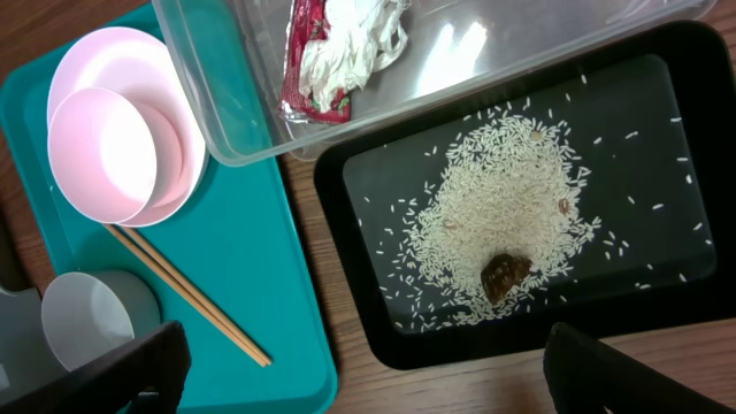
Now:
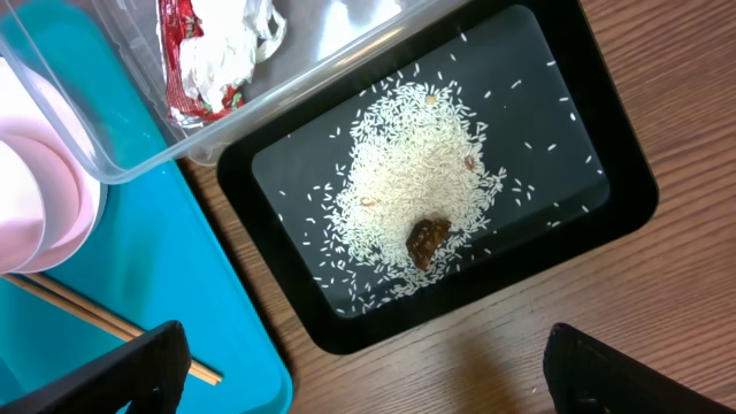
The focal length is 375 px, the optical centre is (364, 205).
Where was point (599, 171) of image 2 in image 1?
[708, 242]
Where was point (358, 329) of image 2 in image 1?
[412, 346]
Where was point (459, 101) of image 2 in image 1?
[565, 142]
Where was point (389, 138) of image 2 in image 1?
[484, 166]
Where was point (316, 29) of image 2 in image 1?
[434, 48]
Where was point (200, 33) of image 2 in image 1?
[323, 37]
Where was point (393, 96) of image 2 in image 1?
[498, 125]
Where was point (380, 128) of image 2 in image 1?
[477, 154]
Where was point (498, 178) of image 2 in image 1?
[591, 227]
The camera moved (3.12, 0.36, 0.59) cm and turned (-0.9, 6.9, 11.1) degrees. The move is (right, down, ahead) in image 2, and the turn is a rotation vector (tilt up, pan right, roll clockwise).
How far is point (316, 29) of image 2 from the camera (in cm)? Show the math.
Match in image 1: (434, 48)
Lens distortion: small
With the camera's turn undone = (434, 48) rotated by (0.9, -6.9, -11.1) degrees = (357, 37)
Shift in x = 357 - 316 = 41 px
Pixels from centre = 357 - 364 = -7 px
Depth = (focal length · move right - pixels from centre · move ahead) / shift = (375 · 3.12 - (-7) · 0.59) / 41 = (1170 - (-4.13)) / 41 = 1174.13 / 41 = 28.6 cm
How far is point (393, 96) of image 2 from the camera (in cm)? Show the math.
Match in image 1: (498, 125)
Lens distortion: small
With the camera's turn undone = (498, 125) rotated by (0.9, -6.9, -11.1) degrees = (432, 102)
Shift in x = 432 - 393 = 39 px
Pixels from centre = 432 - 364 = 68 px
Depth = (focal length · move right - pixels from centre · move ahead) / shift = (375 · 3.12 - 68 · 0.59) / 39 = (1170 - 40.12) / 39 = 1129.88 / 39 = 29.0 cm
